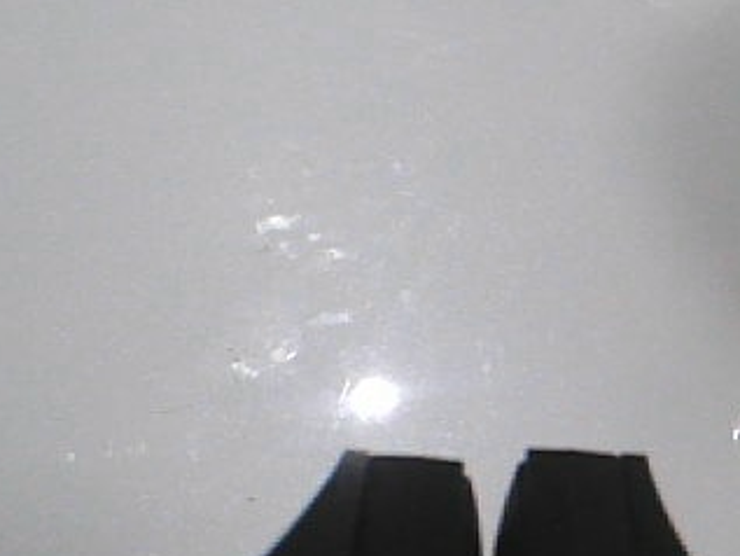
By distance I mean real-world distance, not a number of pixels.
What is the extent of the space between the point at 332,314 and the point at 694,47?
7.89 inches

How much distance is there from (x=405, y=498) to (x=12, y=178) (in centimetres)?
35.5

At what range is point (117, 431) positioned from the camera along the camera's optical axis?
36.9cm

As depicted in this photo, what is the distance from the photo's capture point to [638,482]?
10.8 cm

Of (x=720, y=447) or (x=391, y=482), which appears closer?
(x=391, y=482)

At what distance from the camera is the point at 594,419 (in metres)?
0.37

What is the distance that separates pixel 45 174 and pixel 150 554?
6.22 inches

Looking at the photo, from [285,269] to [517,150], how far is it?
0.338 feet

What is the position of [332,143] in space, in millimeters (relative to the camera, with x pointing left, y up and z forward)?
(14, 51, 440)

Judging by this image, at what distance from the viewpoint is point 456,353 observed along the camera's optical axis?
38.3 centimetres

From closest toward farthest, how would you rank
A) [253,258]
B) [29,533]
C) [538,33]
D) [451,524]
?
[451,524] → [29,533] → [253,258] → [538,33]

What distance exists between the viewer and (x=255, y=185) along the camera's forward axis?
16.84 inches

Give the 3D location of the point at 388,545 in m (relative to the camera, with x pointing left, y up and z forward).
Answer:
(-0.002, -0.023, 0.100)

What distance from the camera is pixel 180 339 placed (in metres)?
0.39

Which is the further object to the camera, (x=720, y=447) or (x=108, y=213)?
(x=108, y=213)

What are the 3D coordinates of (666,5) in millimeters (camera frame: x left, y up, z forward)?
(-129, 118, 488)

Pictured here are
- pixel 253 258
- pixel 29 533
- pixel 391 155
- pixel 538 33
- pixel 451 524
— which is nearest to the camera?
pixel 451 524

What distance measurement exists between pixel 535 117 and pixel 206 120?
0.419 ft

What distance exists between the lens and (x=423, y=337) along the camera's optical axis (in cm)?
38.7

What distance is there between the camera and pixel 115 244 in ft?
1.35

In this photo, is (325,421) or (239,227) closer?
(325,421)

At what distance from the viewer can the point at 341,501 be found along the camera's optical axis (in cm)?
10.5

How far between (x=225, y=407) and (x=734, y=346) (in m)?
0.17
